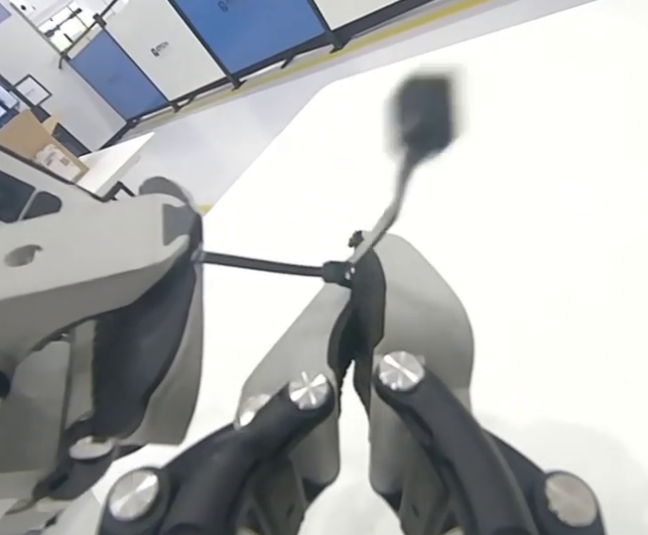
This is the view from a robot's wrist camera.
Tell me the distance from the camera to the spot at x=441, y=326.
=> 9.5 cm
The spot at x=585, y=127 — depth?
=> 29.5 cm
I need to know which is nearer the camera, the spot at x=196, y=175 or the spot at x=451, y=171.
=> the spot at x=451, y=171
